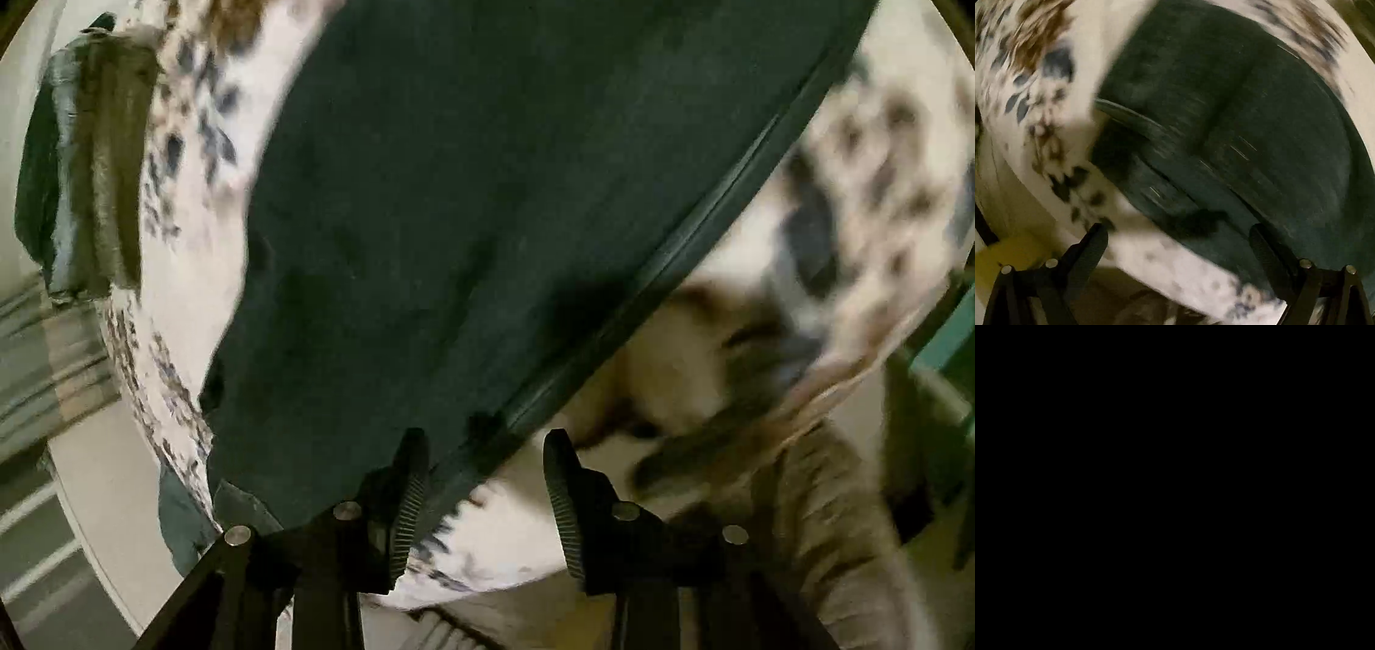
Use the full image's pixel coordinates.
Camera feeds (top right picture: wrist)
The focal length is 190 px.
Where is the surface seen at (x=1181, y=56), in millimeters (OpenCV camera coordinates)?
(4, -71, 110)

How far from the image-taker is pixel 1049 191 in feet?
0.455

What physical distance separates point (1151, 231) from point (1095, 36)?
17.6 centimetres

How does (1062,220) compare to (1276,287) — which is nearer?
(1276,287)

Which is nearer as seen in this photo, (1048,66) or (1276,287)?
(1276,287)

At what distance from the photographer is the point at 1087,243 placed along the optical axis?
0.084 metres

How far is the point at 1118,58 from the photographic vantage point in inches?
4.65

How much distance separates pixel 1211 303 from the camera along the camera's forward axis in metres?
0.143

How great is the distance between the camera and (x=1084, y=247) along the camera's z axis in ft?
0.262

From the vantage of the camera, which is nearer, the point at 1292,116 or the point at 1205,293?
the point at 1292,116

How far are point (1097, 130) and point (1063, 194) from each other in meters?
0.065

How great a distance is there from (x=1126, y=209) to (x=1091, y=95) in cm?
9.3

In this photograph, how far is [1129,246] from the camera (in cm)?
14.1

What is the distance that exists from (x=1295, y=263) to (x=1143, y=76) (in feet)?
0.466

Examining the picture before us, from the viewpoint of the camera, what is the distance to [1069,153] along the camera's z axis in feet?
0.435

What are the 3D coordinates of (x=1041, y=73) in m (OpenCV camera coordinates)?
(-0.126, -0.086, 0.126)

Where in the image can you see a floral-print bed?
[1034, 67]

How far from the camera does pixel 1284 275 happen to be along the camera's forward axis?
60 mm
